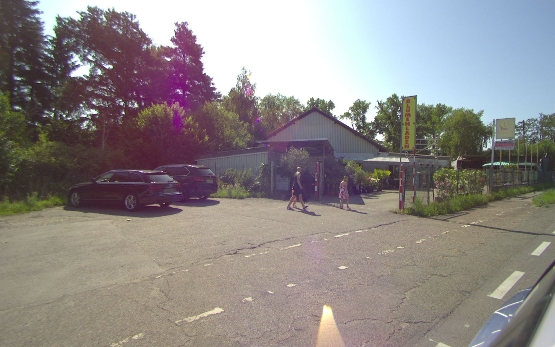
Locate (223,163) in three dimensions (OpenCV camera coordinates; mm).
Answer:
(-3514, -441, 20062)

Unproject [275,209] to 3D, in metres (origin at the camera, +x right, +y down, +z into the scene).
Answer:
(0.05, 1.52, 11.64)

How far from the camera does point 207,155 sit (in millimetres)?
20371

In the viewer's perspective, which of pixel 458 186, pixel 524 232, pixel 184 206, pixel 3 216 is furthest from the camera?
pixel 458 186

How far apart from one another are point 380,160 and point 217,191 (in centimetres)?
1775

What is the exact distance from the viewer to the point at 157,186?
1029cm

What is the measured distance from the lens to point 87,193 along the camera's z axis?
1104cm

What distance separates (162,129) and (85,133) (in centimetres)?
1337

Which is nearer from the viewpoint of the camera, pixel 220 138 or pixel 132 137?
pixel 132 137

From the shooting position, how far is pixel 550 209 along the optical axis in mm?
12262

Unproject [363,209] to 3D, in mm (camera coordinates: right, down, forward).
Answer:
(3751, 1579, 11984)

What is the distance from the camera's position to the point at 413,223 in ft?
29.4

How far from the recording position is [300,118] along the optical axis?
33163mm

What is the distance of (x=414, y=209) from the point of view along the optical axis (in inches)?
437

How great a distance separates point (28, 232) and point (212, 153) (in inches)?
538

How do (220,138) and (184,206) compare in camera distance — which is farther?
(220,138)

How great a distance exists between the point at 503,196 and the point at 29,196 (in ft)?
80.3

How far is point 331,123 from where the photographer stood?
32332 mm

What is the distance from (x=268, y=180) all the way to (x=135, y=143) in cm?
882

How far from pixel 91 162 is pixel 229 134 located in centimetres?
1231

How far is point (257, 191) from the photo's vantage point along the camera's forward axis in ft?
56.2

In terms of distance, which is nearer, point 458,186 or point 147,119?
point 458,186

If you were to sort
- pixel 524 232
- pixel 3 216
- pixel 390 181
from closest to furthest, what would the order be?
1. pixel 524 232
2. pixel 3 216
3. pixel 390 181
